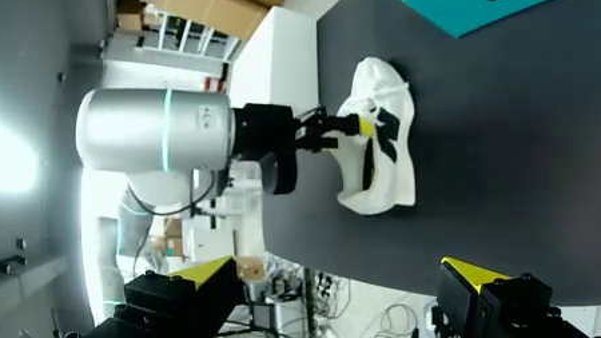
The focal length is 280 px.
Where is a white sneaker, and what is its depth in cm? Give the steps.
Pixel: (381, 100)
Endpoints: (336, 136), (407, 135)
Size in pixels = √((407 - 336)² + (136 - 135)²) = 71 px
Physical size ≈ 12.0 cm
Depth = focal length × physical size / size in pixels = 280 × 12.0 / 71 = 47.3 cm
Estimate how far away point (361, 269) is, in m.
0.552
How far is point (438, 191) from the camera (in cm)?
42.4
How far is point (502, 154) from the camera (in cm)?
34.2
